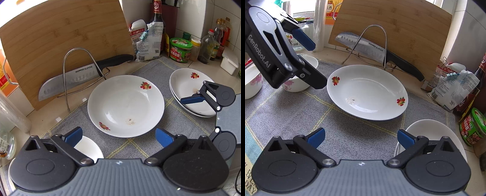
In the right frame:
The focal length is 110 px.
- distance from camera to the pink-flowered bowl near (294, 86) in millimeters? Reply in plain English.
- The camera is 200 mm from the pink-flowered bowl near (294, 86).
- Which sits closer to the camera, the point at (430, 147) or the cloth near (290, 110), in this frame? Reply in plain English.
- The nearer one is the point at (430, 147).
- Can you tell me which is farther away, the point at (355, 155) or the point at (404, 62)? Reply in plain English.
- The more distant is the point at (404, 62).
